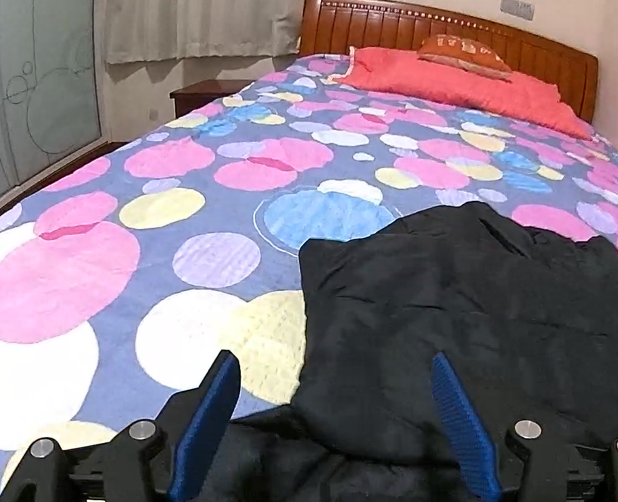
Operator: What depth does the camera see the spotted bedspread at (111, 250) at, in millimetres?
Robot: approximately 311 millimetres
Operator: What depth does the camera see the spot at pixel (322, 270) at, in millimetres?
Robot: approximately 250 millimetres
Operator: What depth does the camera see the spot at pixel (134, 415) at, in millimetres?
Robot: approximately 179 millimetres
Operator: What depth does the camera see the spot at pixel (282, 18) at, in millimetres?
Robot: approximately 1521 millimetres
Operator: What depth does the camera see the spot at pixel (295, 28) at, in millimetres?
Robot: approximately 1559 millimetres
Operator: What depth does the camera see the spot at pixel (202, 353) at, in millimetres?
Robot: approximately 224 millimetres
